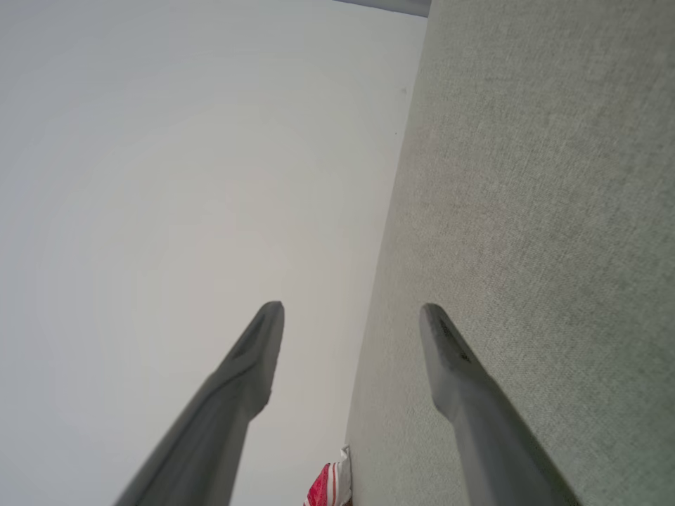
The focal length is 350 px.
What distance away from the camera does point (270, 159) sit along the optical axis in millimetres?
588

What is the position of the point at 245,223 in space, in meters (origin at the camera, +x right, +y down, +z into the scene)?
(-0.164, -0.052, 0.623)

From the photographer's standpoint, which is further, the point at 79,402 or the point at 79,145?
the point at 79,402

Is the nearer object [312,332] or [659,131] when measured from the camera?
[659,131]

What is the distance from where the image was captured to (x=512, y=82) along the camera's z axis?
177 mm

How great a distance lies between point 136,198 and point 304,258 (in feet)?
0.973

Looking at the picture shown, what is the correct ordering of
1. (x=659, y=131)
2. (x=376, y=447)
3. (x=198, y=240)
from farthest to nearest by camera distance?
1. (x=198, y=240)
2. (x=376, y=447)
3. (x=659, y=131)

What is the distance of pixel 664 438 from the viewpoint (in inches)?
3.96

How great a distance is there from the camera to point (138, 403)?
2.283 ft

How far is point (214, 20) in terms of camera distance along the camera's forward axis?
0.498m

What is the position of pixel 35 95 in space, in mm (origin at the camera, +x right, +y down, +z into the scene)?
(-447, -233, 507)

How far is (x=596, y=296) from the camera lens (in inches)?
4.91

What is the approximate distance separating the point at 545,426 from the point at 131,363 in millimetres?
723

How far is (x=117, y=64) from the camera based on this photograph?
0.505 meters

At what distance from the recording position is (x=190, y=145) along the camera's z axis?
0.566 m

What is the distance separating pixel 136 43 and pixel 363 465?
2.150ft

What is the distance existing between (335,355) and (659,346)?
24.48 inches

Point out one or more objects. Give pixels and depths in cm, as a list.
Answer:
- garment (329, 486): 48.4 cm
